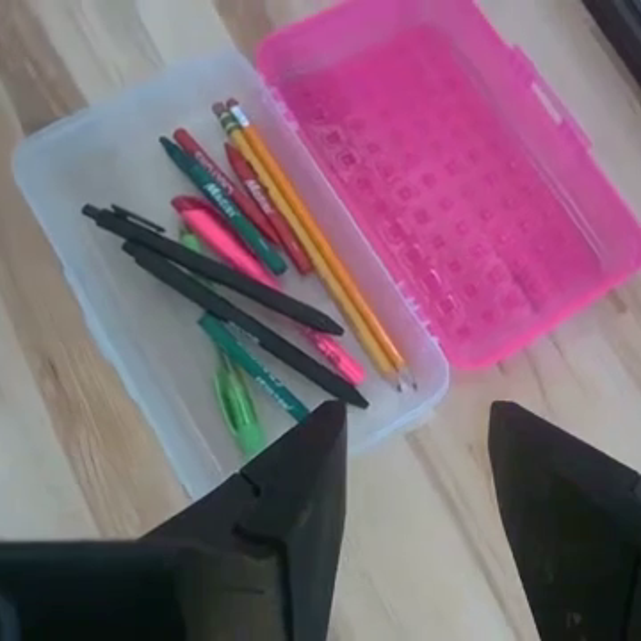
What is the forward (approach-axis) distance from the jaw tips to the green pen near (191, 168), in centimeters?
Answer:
22.5 centimeters
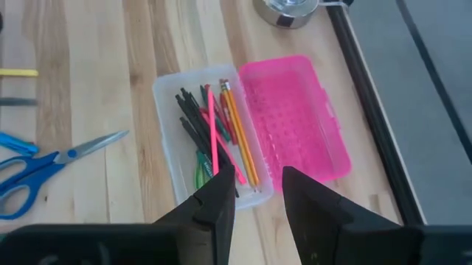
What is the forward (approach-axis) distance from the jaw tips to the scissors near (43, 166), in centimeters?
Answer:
19.0 centimeters
